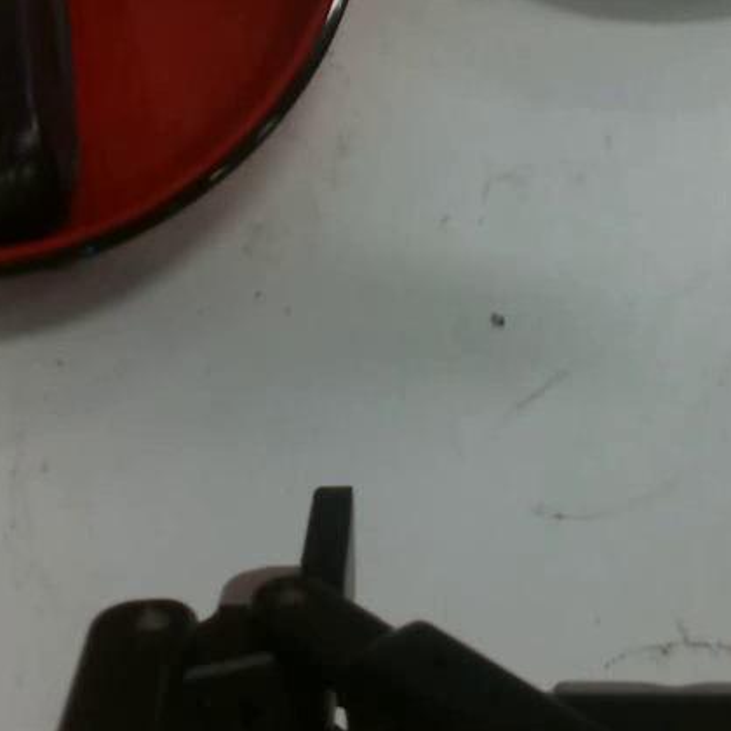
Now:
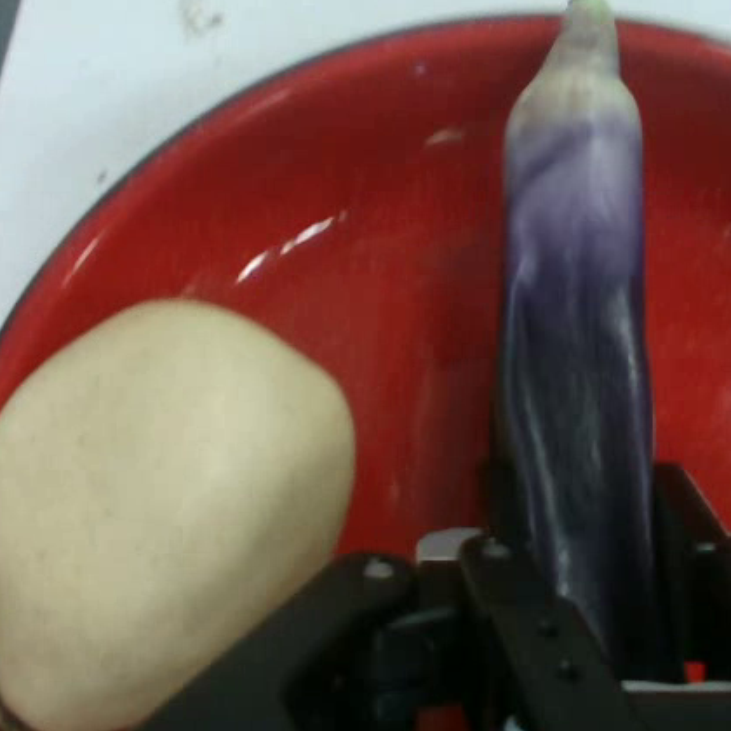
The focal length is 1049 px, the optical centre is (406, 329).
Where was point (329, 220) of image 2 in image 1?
out of view
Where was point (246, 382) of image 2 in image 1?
out of view
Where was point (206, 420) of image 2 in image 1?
out of view
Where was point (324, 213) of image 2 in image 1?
out of view
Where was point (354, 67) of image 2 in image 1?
out of view
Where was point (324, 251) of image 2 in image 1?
out of view
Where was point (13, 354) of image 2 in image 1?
out of view
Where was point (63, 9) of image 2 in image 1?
out of view
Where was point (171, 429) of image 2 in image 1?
out of view
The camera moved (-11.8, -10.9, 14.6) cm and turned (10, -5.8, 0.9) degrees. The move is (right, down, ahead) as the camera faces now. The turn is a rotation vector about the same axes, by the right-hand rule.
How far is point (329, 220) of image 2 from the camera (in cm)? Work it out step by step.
In image 1: out of view, so can't triangulate
Depth ≈ 27.3 cm
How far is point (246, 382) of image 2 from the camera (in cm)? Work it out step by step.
In image 1: out of view, so can't triangulate
Depth ≈ 20.6 cm
